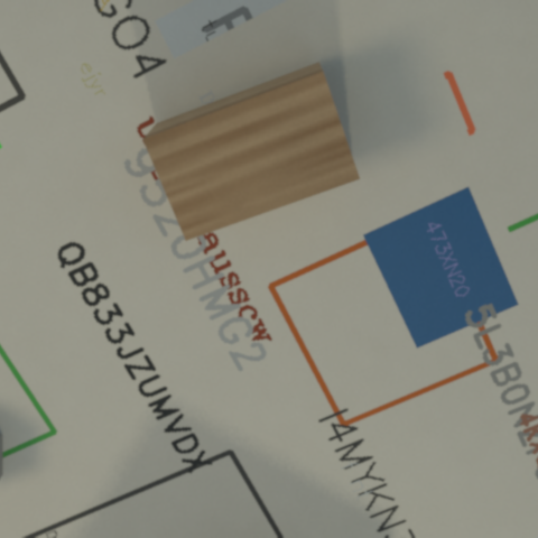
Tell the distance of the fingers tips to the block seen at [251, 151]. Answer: ~17.3 cm
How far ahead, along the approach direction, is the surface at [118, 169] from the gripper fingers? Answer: ~20.3 cm
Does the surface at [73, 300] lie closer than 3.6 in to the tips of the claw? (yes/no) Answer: no
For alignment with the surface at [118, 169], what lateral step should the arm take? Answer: left 4.9 cm
